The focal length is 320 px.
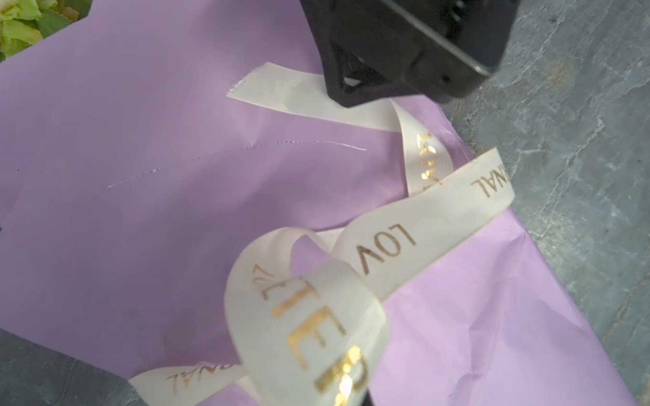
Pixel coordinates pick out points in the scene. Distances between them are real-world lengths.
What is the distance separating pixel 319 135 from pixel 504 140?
117 millimetres

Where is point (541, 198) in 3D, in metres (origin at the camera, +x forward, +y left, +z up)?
(0.199, -0.134, 0.003)

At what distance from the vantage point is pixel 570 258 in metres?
0.198

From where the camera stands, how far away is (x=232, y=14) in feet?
0.577

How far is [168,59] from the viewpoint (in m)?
0.175

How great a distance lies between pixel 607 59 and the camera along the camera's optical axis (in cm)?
19.6

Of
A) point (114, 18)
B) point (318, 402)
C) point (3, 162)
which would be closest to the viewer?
point (318, 402)

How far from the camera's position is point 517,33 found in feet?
0.657

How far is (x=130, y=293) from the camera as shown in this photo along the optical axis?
183 millimetres

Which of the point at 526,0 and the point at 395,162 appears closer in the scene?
the point at 395,162

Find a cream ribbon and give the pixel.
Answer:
(387, 238)

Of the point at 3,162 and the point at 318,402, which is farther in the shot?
the point at 3,162

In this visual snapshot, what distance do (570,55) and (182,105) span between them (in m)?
0.241

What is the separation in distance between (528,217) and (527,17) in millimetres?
121

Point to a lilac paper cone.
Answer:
(110, 194)

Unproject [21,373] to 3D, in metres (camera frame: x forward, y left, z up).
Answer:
(0.224, 0.201, -0.105)

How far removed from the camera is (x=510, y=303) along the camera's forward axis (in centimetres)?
17.5

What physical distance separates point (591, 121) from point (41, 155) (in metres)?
0.324

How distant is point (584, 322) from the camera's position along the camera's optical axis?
0.585ft
